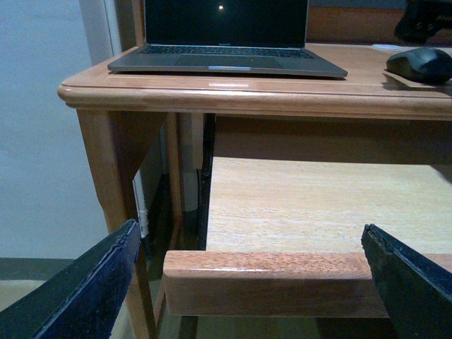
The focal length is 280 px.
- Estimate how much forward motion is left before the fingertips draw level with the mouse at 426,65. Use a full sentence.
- Moving straight along its axis, the tool tip reaches the level of the mouse at 426,65 after 28.6 cm.
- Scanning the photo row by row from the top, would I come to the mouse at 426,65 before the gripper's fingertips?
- Yes.
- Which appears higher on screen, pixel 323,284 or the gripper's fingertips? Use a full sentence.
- The gripper's fingertips are higher in the shot.
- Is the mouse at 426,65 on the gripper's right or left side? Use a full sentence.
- Aligning the TCP with the mouse at 426,65 requires a shift to the right.
